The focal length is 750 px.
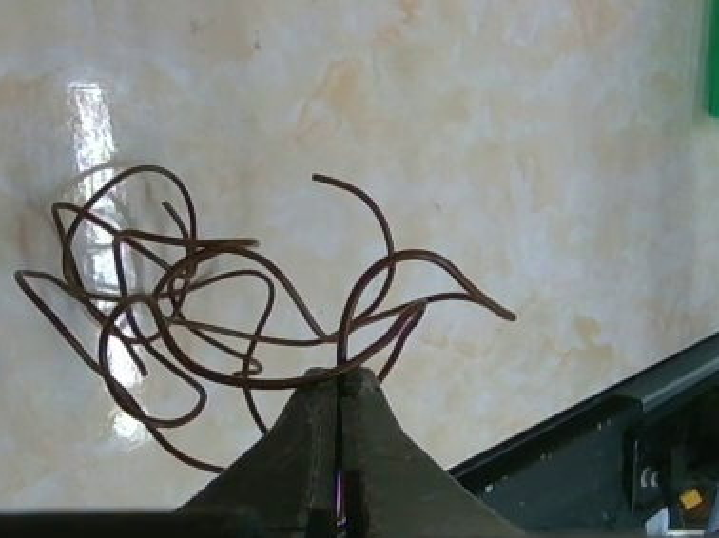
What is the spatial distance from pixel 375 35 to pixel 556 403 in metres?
0.228

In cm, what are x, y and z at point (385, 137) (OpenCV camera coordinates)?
(1.0, -5.1, 29.3)

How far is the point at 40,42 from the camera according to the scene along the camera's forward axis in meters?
0.202

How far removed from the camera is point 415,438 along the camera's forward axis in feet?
1.093

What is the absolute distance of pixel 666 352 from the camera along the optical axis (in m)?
0.488

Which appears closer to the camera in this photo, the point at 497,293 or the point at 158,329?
the point at 158,329

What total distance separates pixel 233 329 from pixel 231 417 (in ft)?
0.106

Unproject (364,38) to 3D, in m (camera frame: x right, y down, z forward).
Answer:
(0.002, -0.085, 0.279)

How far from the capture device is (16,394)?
8.31 inches

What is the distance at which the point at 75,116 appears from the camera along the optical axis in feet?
0.694

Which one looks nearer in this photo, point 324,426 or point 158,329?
point 324,426

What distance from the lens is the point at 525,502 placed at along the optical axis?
1.297 ft

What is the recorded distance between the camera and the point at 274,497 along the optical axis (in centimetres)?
8.2

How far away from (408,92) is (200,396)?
0.468ft

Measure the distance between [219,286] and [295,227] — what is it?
3.7cm

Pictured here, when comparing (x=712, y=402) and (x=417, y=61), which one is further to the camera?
(x=712, y=402)

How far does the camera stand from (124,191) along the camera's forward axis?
0.737 ft
